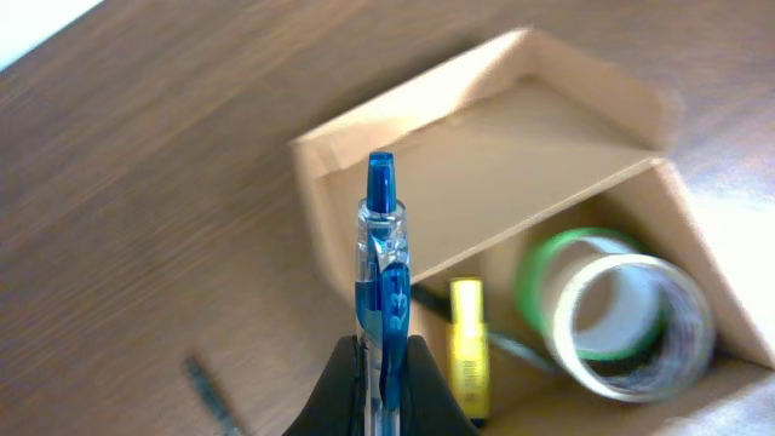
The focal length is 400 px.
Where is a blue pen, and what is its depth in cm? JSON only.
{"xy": [383, 246], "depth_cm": 8.2}
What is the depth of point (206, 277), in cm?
33.5
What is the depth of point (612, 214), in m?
0.291
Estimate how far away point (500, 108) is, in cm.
30.4
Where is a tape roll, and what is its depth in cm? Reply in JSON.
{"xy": [669, 373], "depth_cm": 24.3}
